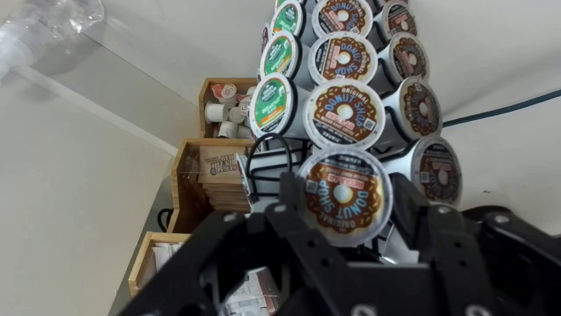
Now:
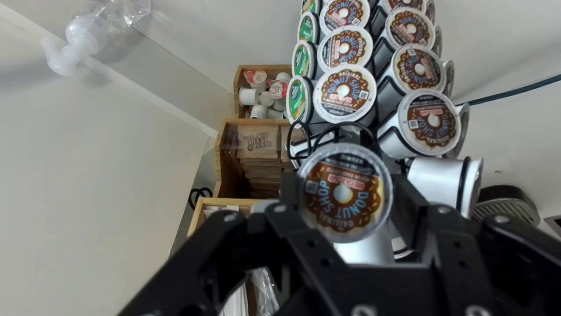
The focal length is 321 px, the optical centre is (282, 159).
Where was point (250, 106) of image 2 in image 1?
[218, 123]
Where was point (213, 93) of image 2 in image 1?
[178, 107]
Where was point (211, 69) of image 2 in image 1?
[176, 82]
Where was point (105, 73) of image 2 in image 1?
[49, 86]
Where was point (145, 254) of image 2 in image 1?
[86, 296]
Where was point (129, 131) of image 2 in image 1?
[75, 152]
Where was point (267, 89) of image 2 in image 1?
[237, 105]
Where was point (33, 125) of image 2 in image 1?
out of view
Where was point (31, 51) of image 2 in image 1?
out of view
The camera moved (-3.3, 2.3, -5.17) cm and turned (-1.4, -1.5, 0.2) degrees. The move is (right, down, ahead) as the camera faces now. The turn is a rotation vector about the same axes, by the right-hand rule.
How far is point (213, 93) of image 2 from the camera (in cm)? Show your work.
Same point in image 1: (178, 107)
Lens distortion: small
Without the rotation = (178, 107) rotated by (1.4, 1.5, -0.2) degrees = (187, 100)
Shift in x = 187 - 213 = -26 px
Pixels from centre = 187 - 282 = -95 px
Depth = (focal length × move right - pixels from centre × move ahead) / shift = (321 × (-3.3) - (-95) × (-5.17)) / (-26) = (-1059.3 - 491.15) / (-26) = -1550.45 / (-26) = 59.6 cm
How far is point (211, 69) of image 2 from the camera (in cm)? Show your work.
Same point in image 1: (176, 82)
Lens distortion: small
Without the rotation = (176, 82) rotated by (1.4, 1.5, -0.2) degrees = (184, 75)
Shift in x = 184 - 211 = -27 px
Pixels from centre = 184 - 282 = -98 px
Depth = (focal length × move right - pixels from centre × move ahead) / shift = (321 × (-3.3) - (-98) × (-5.17)) / (-27) = (-1059.3 - 506.66) / (-27) = -1565.96 / (-27) = 58.0 cm
